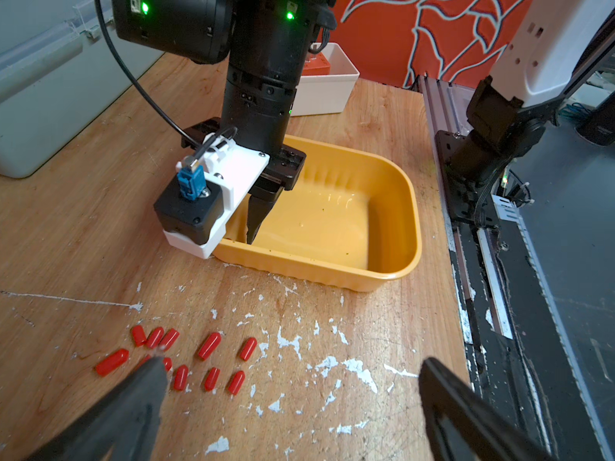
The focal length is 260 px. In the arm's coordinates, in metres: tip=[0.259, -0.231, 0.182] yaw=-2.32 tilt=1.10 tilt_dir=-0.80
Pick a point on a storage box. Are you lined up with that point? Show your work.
Storage box: pixel (324, 92)
Where the gripper would land if it went straight down: (269, 402)
Error right in the picture ≈ 0.077 m
Error up in the picture ≈ 0.418 m
Picture right, in the arm's axes = (cos(yaw), sin(yaw)) = (cos(-2.32), sin(-2.32)) = (-0.681, -0.732)
Picture up, in the arm's axes = (-sin(yaw), cos(yaw)) = (0.732, -0.681)
Move = error right × picture right + error up × picture up = 0.077 × (-0.681, -0.732) + 0.418 × (0.732, -0.681) = (0.254, -0.341) m
New position = tip + move = (0.259, -0.231) + (0.254, -0.341) = (0.513, -0.572) m
Distance to move = √(0.254² + (-0.341)²) = 0.425 m
Lined up (within 0.02 m)? 0.425 ≥ 0.02, so no
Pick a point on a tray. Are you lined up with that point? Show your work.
Tray: pixel (339, 232)
Where the gripper would land if it went straight down: (269, 402)
Error right in the picture ≈ 0.086 m
Error up in the picture ≈ 0.174 m
Picture right, in the arm's axes = (cos(yaw), sin(yaw)) = (cos(-2.32), sin(-2.32)) = (-0.681, -0.732)
Picture up, in the arm's axes = (-sin(yaw), cos(yaw)) = (0.732, -0.681)
Move = error right × picture right + error up × picture up = 0.086 × (-0.681, -0.732) + 0.174 × (0.732, -0.681) = (0.069, -0.181) m
New position = tip + move = (0.259, -0.231) + (0.069, -0.181) = (0.328, -0.412) m
Distance to move = √(0.069² + (-0.181)²) = 0.194 m
Lined up (within 0.02 m)? 0.194 ≥ 0.02, so no
